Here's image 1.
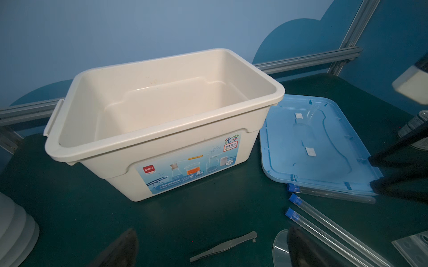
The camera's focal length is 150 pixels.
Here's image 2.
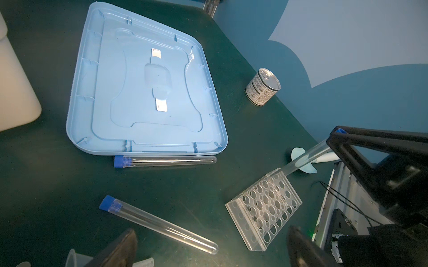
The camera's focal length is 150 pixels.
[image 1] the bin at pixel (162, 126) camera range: 18.5 cm
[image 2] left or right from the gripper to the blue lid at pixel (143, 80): Left
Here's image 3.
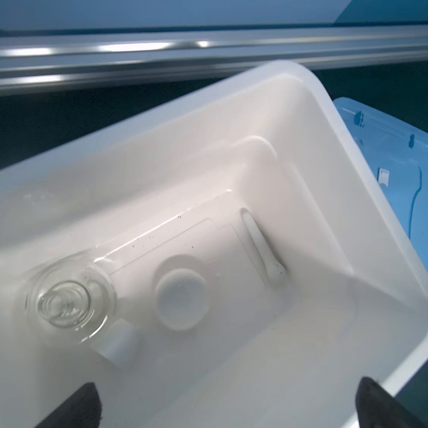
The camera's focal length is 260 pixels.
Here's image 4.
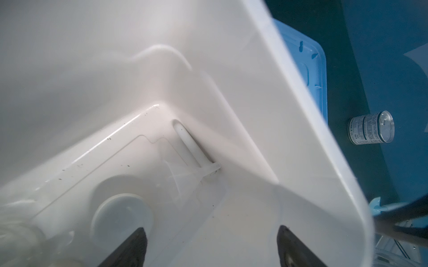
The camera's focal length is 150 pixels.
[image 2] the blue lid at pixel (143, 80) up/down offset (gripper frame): 6.7 cm up
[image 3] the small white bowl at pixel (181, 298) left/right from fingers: 5.0 cm left
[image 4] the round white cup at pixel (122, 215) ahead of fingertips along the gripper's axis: 7.7 cm
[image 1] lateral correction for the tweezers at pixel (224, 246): Right
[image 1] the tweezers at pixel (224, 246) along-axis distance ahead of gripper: 9.3 cm
